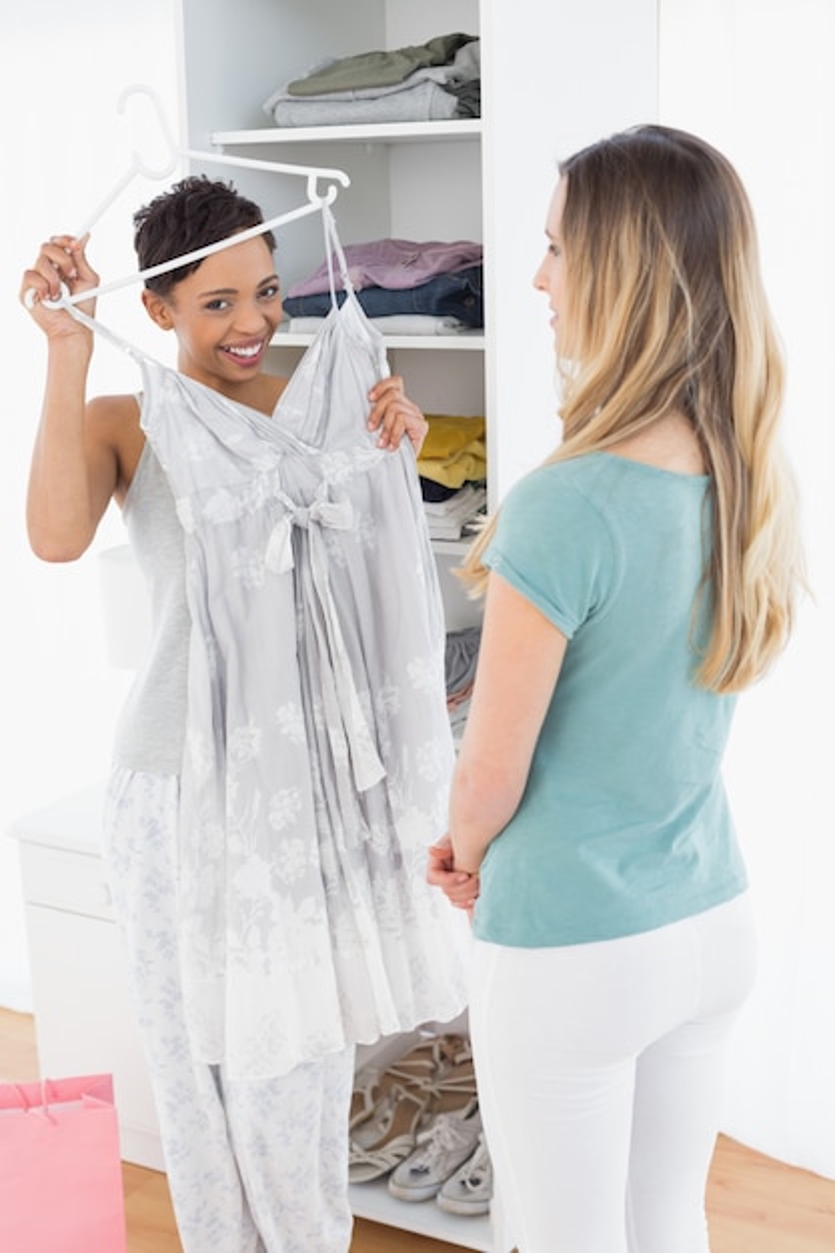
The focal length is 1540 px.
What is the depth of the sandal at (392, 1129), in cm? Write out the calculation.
Edge pixels: (425, 1096), (349, 1175)
Real span ≈ 17.7 cm
Span in pixels = √((425 − 349)² + (1175 − 1096)²) = 110 px
Distance from the camera = focal length × real span ÷ span in pixels = 1540 × 17.7 ÷ 110 = 247.8 cm
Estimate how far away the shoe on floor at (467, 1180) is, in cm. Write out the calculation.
Edge pixels: (486, 1142), (438, 1207)
Real span ≈ 12.1 cm
Span in pixels = √((486 − 438)² + (1207 − 1142)²) = 81 px
Distance from the camera = focal length × real span ÷ span in pixels = 1540 × 12.1 ÷ 81 = 230.0 cm
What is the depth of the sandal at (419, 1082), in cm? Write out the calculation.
Edge pixels: (349, 1128), (471, 1057)
Real span ≈ 24.2 cm
Span in pixels = √((471 − 349)² + (1128 − 1057)²) = 141 px
Distance from the camera = focal length × real span ÷ span in pixels = 1540 × 24.2 ÷ 141 = 264.3 cm
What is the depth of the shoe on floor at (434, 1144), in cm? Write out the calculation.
Edge pixels: (476, 1100), (394, 1197)
Real span ≈ 19.6 cm
Span in pixels = √((476 − 394)² + (1197 − 1100)²) = 127 px
Distance from the camera = focal length × real span ÷ span in pixels = 1540 × 19.6 ÷ 127 = 237.7 cm
